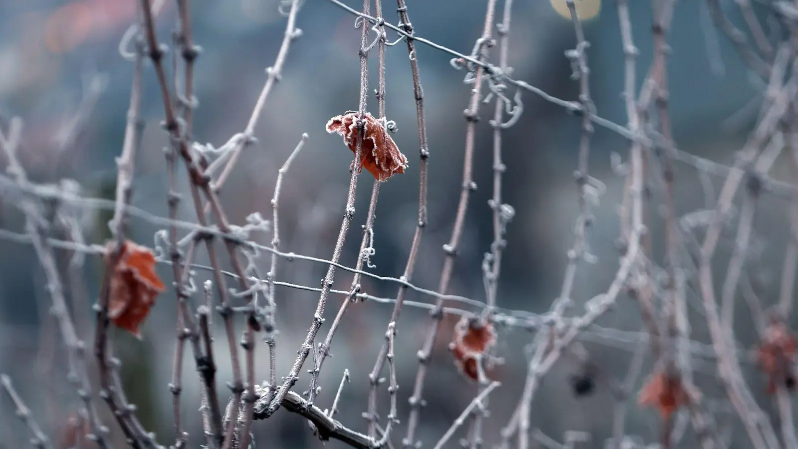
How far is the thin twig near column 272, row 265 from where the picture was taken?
640 millimetres
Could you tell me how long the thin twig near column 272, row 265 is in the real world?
167 millimetres
